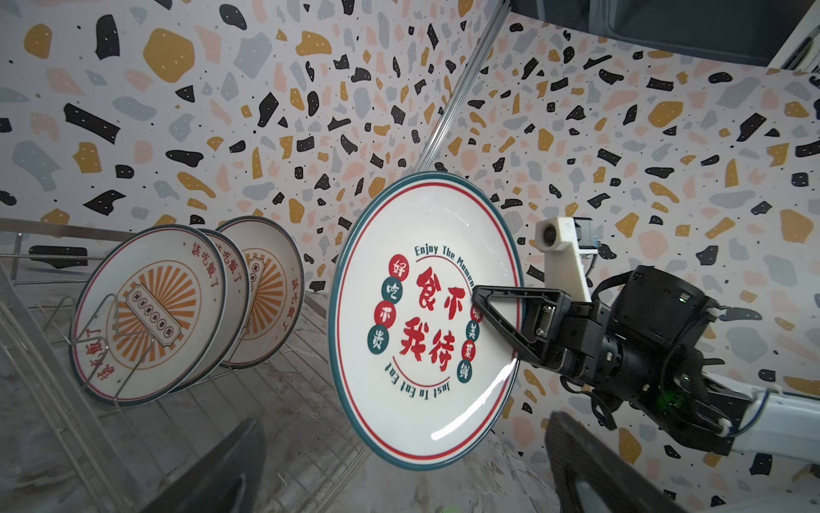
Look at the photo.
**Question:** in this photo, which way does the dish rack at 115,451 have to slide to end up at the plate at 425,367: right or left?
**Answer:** Right

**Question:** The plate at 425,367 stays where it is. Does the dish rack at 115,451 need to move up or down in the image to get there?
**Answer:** Up

